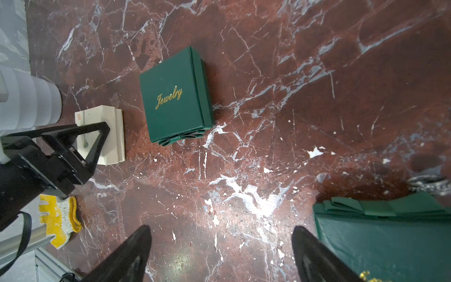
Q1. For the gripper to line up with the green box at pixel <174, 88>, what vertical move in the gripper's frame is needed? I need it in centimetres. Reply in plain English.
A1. That's 5.6 centimetres up, gripper frame.

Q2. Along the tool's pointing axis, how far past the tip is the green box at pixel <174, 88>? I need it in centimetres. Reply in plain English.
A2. I'd say 12.8 centimetres.

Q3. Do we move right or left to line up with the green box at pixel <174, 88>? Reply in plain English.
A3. Going by the photo, left.

